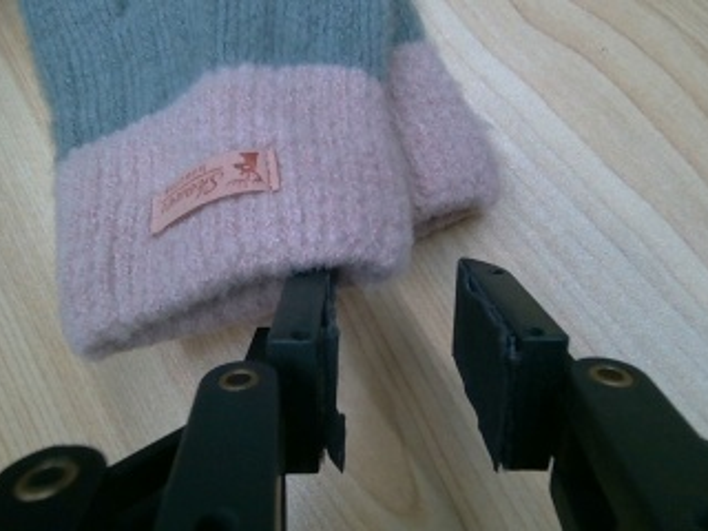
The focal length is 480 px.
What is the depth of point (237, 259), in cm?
10.7
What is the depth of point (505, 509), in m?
0.117
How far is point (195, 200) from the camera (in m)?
0.112
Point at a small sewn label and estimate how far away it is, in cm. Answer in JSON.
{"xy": [237, 171], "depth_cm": 11.3}
